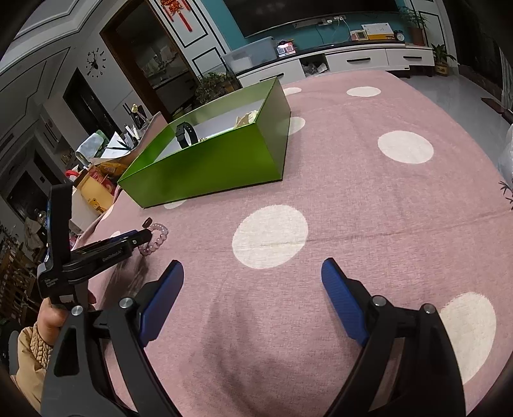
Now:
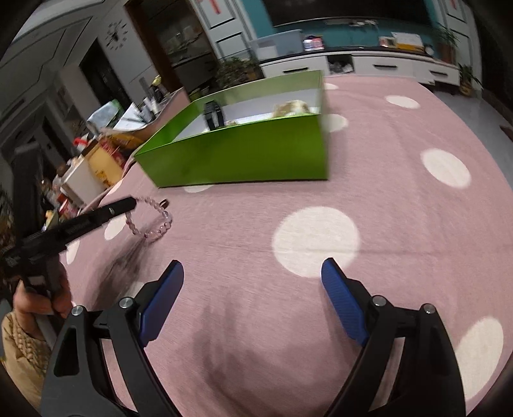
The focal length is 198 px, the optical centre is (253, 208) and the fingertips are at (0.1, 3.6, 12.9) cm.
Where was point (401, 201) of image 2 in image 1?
[353, 189]
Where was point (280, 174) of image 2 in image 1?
[239, 181]
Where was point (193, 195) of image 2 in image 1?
[171, 211]
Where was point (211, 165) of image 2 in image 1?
[185, 181]
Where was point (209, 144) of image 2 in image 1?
[182, 162]
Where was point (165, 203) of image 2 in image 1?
[149, 221]
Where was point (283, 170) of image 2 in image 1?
[241, 177]
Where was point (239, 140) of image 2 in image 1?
[206, 155]
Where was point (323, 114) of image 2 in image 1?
[278, 119]
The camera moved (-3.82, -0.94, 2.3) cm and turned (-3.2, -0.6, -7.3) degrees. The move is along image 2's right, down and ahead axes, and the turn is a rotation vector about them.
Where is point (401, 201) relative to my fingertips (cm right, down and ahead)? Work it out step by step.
Match in image 1: (353, 189)
Lens distortion: too large to triangulate
Depth by eye ≈ 14.5 cm
Right of the camera ≈ 13.6 cm
Down from the camera ≈ -0.6 cm
Offset = (right, down, depth) - fingertips = (13.6, -0.6, 14.5) - (0.1, 3.6, 12.9) = (13.5, -4.2, 1.6) cm
Between the fingers? no
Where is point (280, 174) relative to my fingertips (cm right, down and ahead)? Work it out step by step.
Match in image 1: (239, 181)
Lens distortion: small
With the camera's turn undone = (239, 181) rotated by (3.2, 0.6, 7.3) degrees = (245, 168)
Shift in x = 245 - 280 = -35 px
Pixels from centre = 245 - 253 = -8 px
Depth = (focal length · move right - pixels from centre · move ahead) / shift = (198 · (-3.82) - (-8) · 2.3) / (-35) = (-756.36 - (-18.4)) / (-35) = -737.96 / (-35) = 21.1 cm
Right of the camera = (x - centre x) · depth / focal length = (280 - 253) · 21.1 / 198 = 2.9 cm
Down from the camera = (y - centre y) · depth / focal length = (174 - 208) · 21.1 / 198 = -3.6 cm
Offset = (right, down, depth) - fingertips = (2.9, -3.6, 21.1) - (0.1, 3.6, 12.9) = (2.8, -7.2, 8.2) cm
Between the fingers? no
